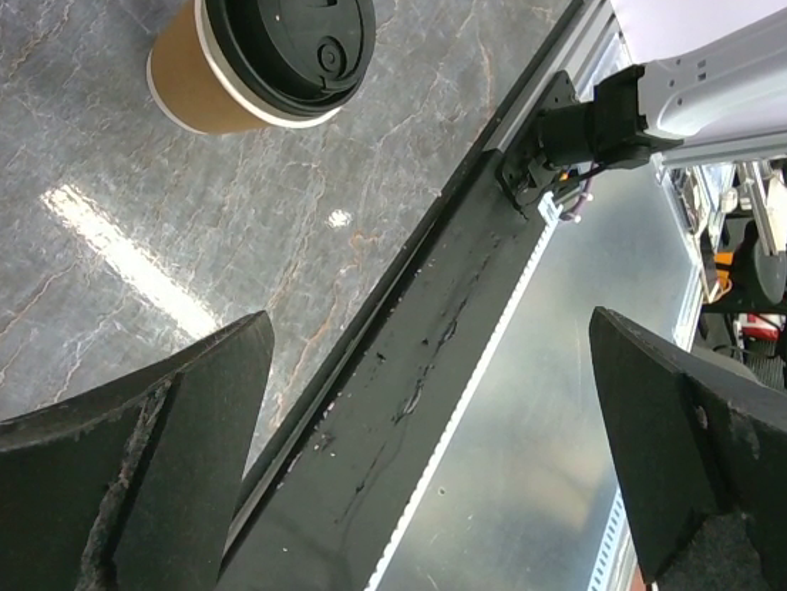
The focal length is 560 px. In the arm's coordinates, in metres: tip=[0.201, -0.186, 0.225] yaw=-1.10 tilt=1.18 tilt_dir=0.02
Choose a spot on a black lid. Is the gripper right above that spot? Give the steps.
Black lid: at (289, 3)
Spot straight below the gripper: (138, 314)
Error right in the picture ≈ 0.011 m
Error up in the picture ≈ 0.130 m
Picture right, in the arm's axes = (cos(yaw), sin(yaw)) = (cos(-1.10), sin(-1.10)) = (0.454, -0.891)
Picture up, in the arm's axes = (-sin(yaw), cos(yaw)) = (0.891, 0.454)
Move = error right × picture right + error up × picture up = 0.011 × (0.454, -0.891) + 0.130 × (0.891, 0.454) = (0.121, 0.049) m
Target = tip + move = (0.201, -0.186) + (0.121, 0.049) = (0.322, -0.137) m
Distance to move = √(0.121² + 0.049²) = 0.131 m
Lined up (within 0.02 m)? 0.131 ≥ 0.02, so no
